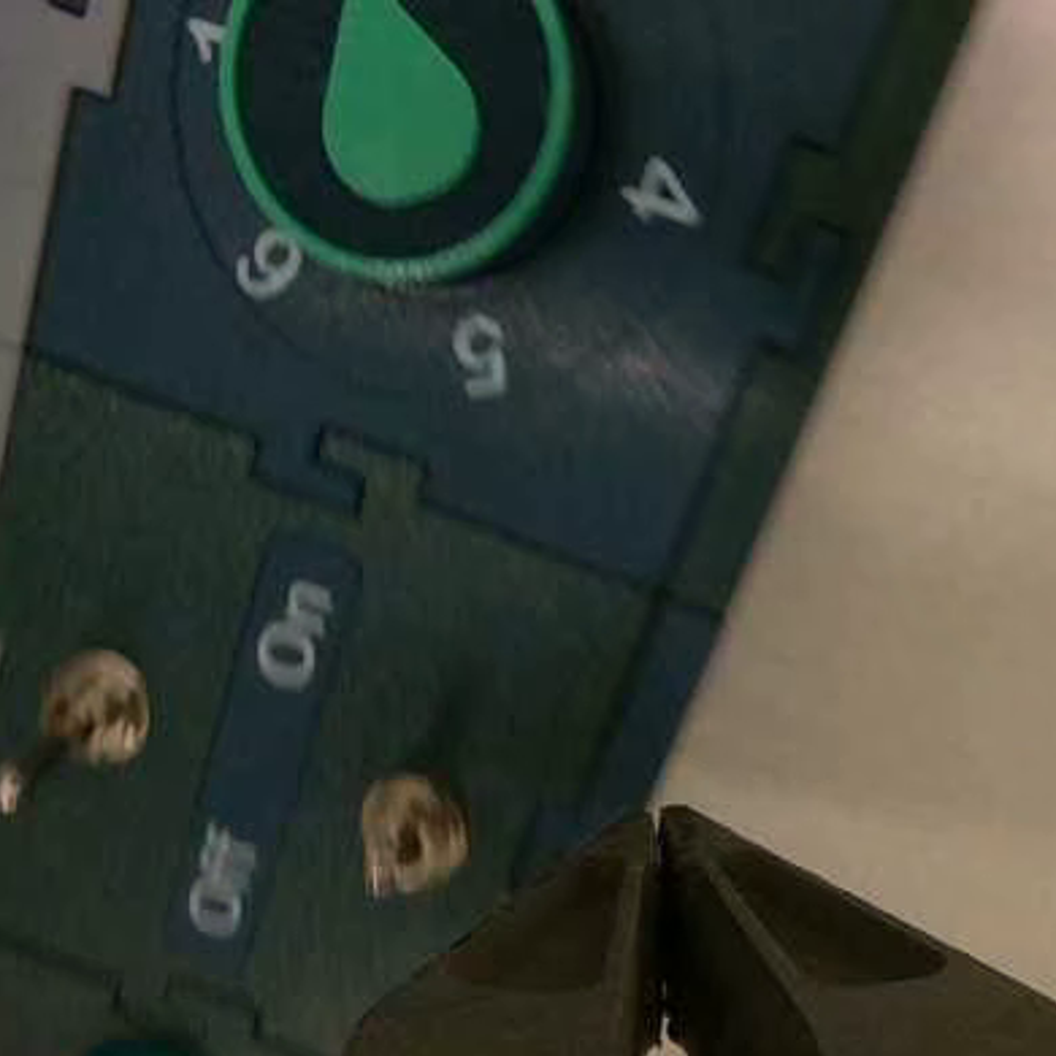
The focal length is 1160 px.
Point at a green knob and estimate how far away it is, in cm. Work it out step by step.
Position in the image: (396, 101)
Edge pixels: (226, 142), (583, 142)
Apparent span = 583 - 226 = 357 px
Physical span ≈ 4.2 cm
Depth = focal length * physical span / apparent span = 1160 * 4.2 / 357 = 13.6 cm
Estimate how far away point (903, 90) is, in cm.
14.3
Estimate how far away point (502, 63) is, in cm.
12.9
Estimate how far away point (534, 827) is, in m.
0.18
